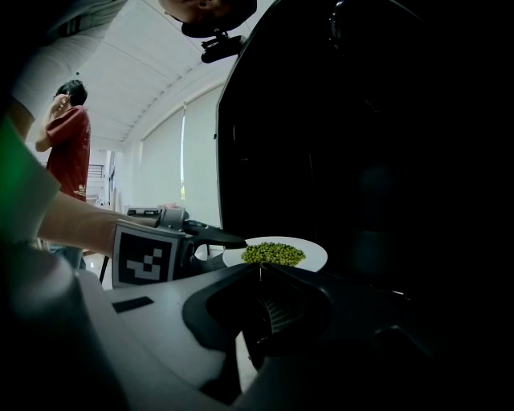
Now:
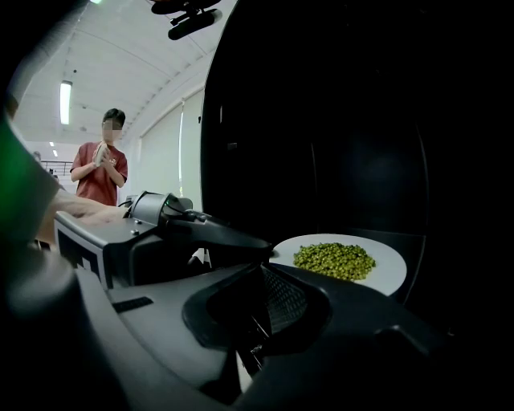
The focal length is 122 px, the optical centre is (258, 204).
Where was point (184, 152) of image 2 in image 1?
[186, 155]
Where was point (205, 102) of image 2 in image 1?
[219, 120]
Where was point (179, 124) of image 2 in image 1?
[181, 127]
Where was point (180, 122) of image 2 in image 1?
[181, 126]
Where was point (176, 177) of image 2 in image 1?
[177, 179]
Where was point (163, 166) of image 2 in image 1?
[165, 169]
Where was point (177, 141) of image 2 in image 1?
[178, 144]
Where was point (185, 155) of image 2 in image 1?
[187, 158]
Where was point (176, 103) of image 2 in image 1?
[178, 107]
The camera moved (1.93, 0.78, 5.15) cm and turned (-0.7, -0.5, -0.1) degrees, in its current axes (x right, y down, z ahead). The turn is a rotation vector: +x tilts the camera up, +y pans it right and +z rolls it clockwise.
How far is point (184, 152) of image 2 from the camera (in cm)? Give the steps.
Match in image 1: (186, 155)
Lens distortion: too large to triangulate
Estimated depth ≈ 143.4 cm
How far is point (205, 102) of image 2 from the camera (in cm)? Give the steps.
Match in image 1: (219, 120)
Lens distortion: too large to triangulate
Estimated depth ≈ 19.3 cm
